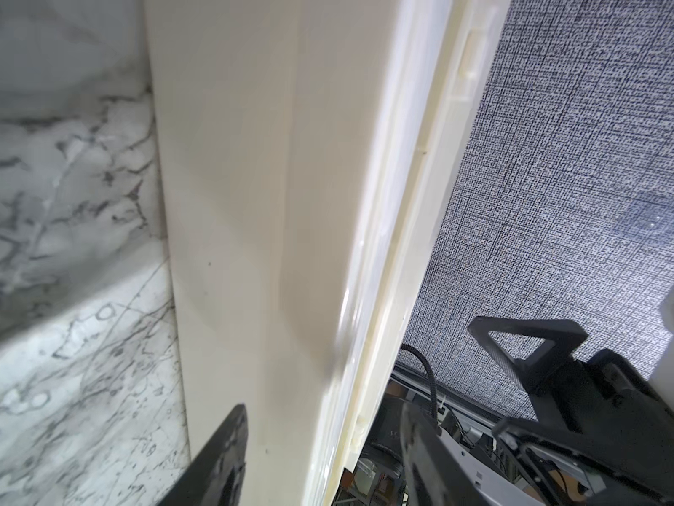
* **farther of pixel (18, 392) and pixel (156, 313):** pixel (156, 313)
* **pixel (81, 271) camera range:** 8 cm
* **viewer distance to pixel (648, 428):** 17 cm
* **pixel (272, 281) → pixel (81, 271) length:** 5 cm
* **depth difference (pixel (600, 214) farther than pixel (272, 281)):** 37 cm
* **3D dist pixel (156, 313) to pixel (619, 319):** 68 cm
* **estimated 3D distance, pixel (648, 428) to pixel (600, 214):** 38 cm
